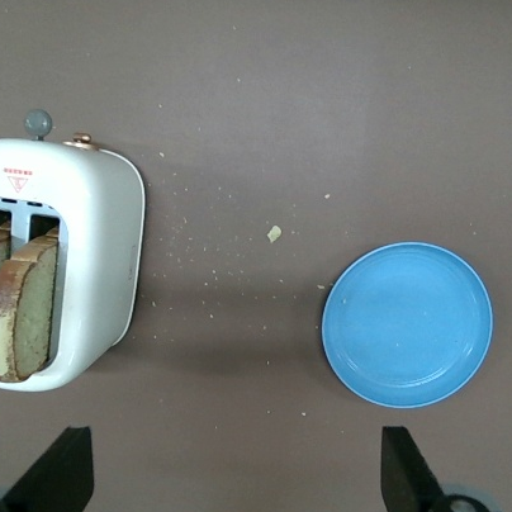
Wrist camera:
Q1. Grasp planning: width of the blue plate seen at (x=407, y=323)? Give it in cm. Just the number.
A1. 20.0

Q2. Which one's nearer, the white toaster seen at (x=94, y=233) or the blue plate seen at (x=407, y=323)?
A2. white toaster

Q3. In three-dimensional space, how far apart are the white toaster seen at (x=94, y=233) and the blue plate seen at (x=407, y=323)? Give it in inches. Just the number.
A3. 14.6

